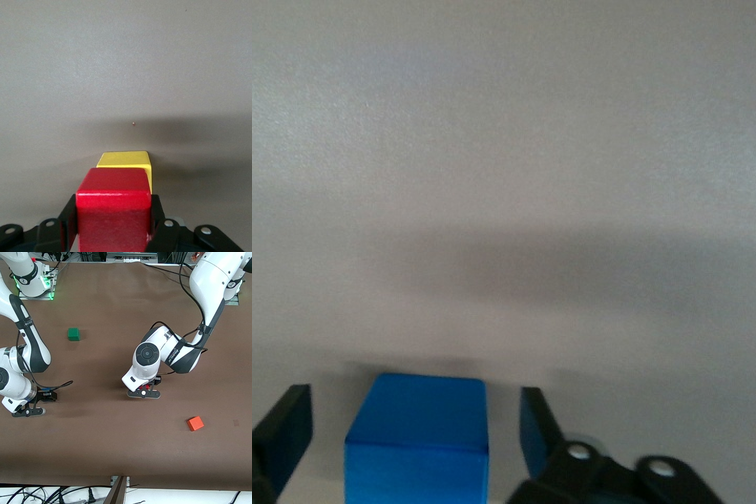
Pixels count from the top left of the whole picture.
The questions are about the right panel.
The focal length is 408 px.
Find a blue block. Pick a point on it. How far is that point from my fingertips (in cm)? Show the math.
Where the fingertips would meet: pixel (420, 401), depth ≈ 16.4 cm
Blue block: pixel (415, 435), depth ≈ 14.5 cm
Ahead = object depth - fingertip depth = 14.5 - 16.4 = -1.9 cm
Right of the fingertips ≈ -0.1 cm
Down from the fingertips ≈ 0.6 cm
Total distance = √(ahead² + right² + down²) = √((-1.9)² + (-0.1)² + 0.6²) = 2.0 cm
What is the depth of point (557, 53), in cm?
16.5
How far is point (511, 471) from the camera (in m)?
0.20
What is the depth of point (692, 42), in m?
0.16
